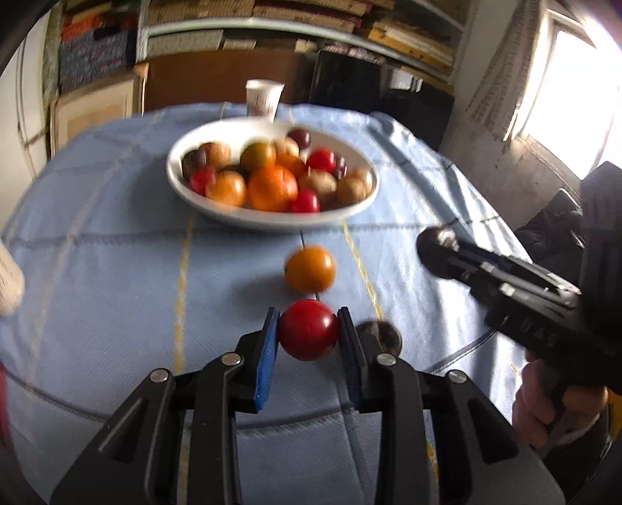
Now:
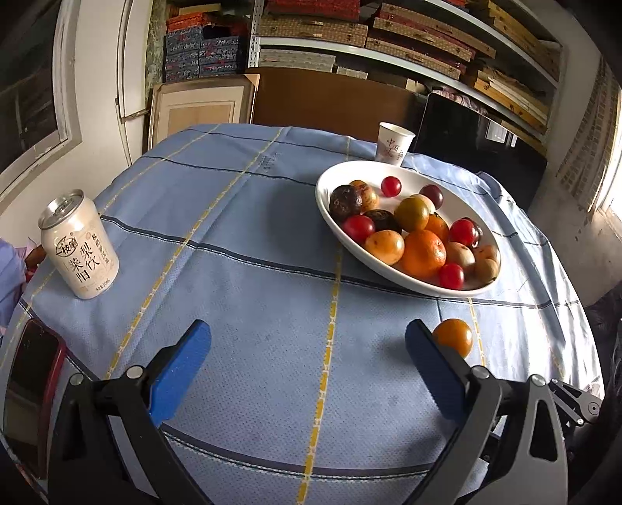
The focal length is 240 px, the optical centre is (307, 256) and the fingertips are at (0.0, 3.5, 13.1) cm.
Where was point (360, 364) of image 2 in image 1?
[210, 309]
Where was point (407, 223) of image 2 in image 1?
[249, 163]
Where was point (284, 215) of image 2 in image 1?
[146, 190]
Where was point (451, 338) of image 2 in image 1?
[305, 267]
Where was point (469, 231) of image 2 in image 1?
[324, 158]
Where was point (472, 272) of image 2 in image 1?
[334, 197]
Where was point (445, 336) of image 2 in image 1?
[298, 266]
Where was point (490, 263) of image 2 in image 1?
[352, 183]
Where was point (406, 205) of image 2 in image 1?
[249, 149]
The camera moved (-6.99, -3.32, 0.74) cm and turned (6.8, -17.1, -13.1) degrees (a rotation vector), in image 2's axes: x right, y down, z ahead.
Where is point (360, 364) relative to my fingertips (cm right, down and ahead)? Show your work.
Same point in image 1: (210, 309)
Lens distortion: too large to triangulate
Depth ≈ 16.6 cm
Right of the camera ≈ 4.0 cm
Down from the camera ≈ 8.2 cm
From the fingertips = (right, down, depth) − fingertips = (4.0, 8.2, 16.6) − (0.0, 3.5, 13.1) = (4.0, 4.7, 3.5) cm
Between the fingers? no
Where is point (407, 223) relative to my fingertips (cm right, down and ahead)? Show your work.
Same point in image 1: (249, 163)
Lens distortion: too large to triangulate
Depth ≈ 22.4 cm
Right of the camera ≈ 10.1 cm
Down from the camera ≈ -3.3 cm
From the fingertips = (right, down, depth) − fingertips = (10.1, -3.3, 22.4) − (0.0, 3.5, 13.1) = (10.1, -6.8, 9.3) cm
Between the fingers? no
